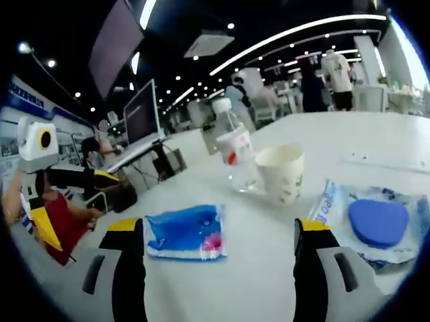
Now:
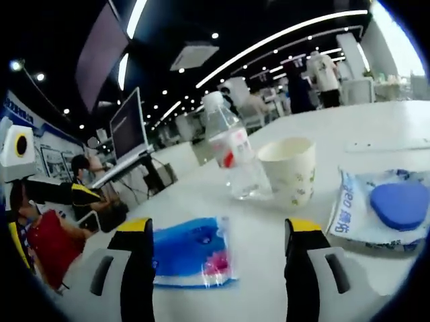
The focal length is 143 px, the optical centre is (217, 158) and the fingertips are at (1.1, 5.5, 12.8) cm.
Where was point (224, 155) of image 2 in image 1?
[228, 154]
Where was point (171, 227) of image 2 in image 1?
[177, 211]
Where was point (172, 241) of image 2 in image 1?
[177, 222]
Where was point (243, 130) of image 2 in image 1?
[247, 133]
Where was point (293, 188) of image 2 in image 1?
[280, 189]
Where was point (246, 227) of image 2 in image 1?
[241, 216]
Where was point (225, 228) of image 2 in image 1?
[222, 214]
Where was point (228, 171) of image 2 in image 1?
[231, 167]
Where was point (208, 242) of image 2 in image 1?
[208, 224]
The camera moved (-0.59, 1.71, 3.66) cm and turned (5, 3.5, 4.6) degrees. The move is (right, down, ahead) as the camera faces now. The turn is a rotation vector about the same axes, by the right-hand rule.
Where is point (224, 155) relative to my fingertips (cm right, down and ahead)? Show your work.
Match in image 1: (228, 154)
Lens distortion: small
Without the rotation = (228, 154) rotated by (-5, -3.5, -4.6) degrees = (219, 166)
Parallax in y = 166 - 155 = 11 px
Pixels from centre = 166 - 158 = 8 px
Depth = (focal length * move down - pixels from centre * move ahead) / parallax = (143 * 1.71 - 8 * 3.66) / 11 = (244.53 - 29.28) / 11 = 215.25 / 11 = 19.6 cm
Right of the camera = (x - centre x) * depth / focal length = (224 - 217) * 19.6 / 143 = 1.0 cm
Down from the camera = (y - centre y) * depth / focal length = (155 - 158) * 19.6 / 143 = -0.4 cm
Offset = (right, down, depth) - fingertips = (1.0, -0.4, 19.6) - (1.1, 5.5, 12.8) = (-0.1, -5.9, 6.8) cm
Would closing now pinch that exact spot? no
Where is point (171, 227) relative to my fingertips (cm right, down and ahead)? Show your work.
Match in image 1: (177, 211)
Lens distortion: too large to triangulate
Depth ~ 14.5 cm
Right of the camera ~ -5.3 cm
Down from the camera ~ 8.1 cm
Offset = (right, down, depth) - fingertips = (-5.3, 8.1, 14.5) - (1.1, 5.5, 12.8) = (-6.4, 2.6, 1.7) cm
Would closing now pinch that exact spot? no
